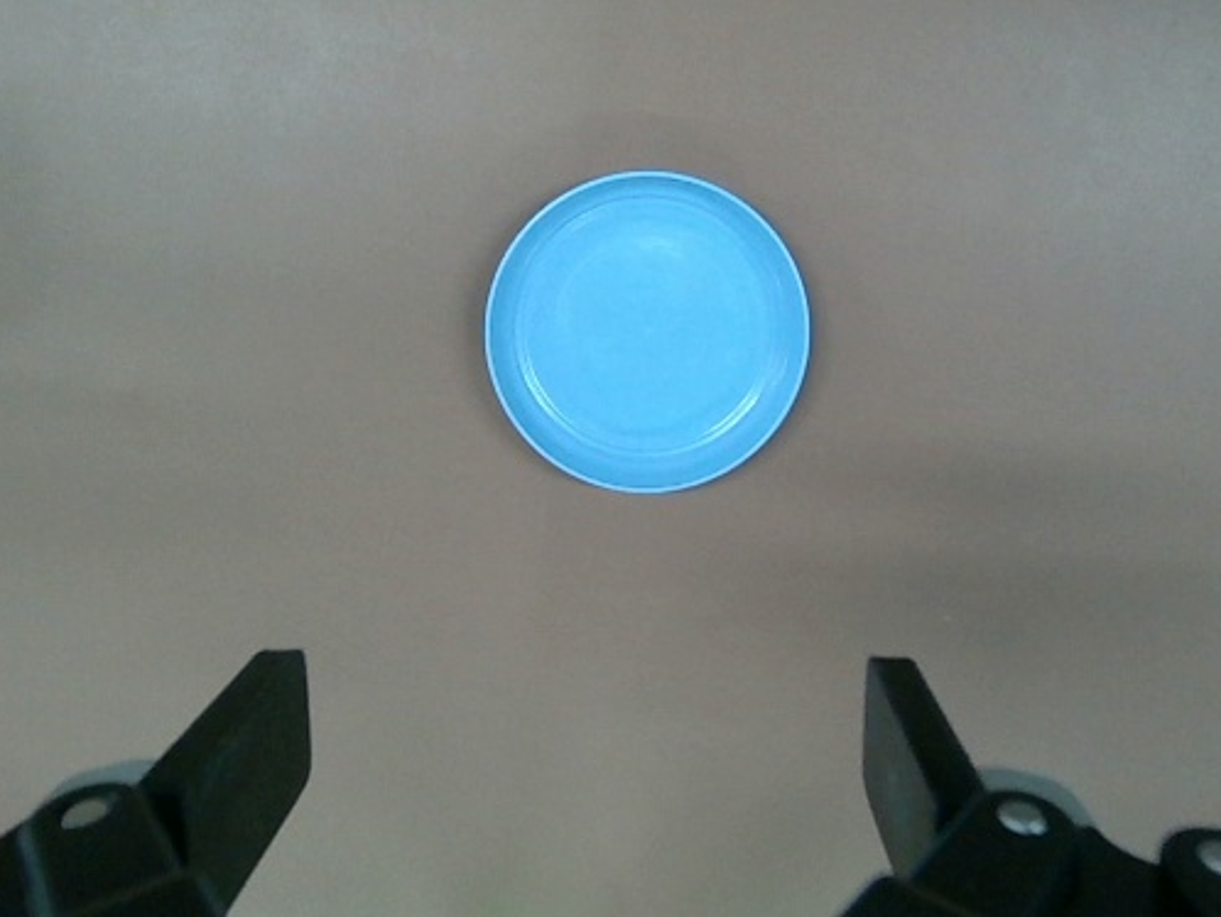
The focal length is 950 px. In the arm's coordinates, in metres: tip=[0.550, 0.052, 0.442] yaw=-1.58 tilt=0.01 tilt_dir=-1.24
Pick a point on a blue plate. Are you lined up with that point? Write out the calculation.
Blue plate: pixel (648, 315)
Spot straight below the gripper: (626, 349)
Offset right in the image ~ 0.015 m
Offset up in the image ~ 0.022 m
Image right, in the arm's axes = (cos(yaw), sin(yaw)) = (cos(-1.58), sin(-1.58)) = (-0.009, -1.000)
Image up, in the arm's axes = (-sin(yaw), cos(yaw)) = (1.000, -0.009)
Move = offset right * image right + offset up * image up = 0.015 * (-0.009, -1.000) + 0.022 * (1.000, -0.009) = (0.022, -0.015) m
New position = tip + move = (0.550, 0.052) + (0.022, -0.015) = (0.572, 0.037) m
Length of the move = sqrt(0.022**2 + (-0.015)**2) = 0.027 m
Lined up (within 0.02 m)? 0.027 >= 0.02, so no
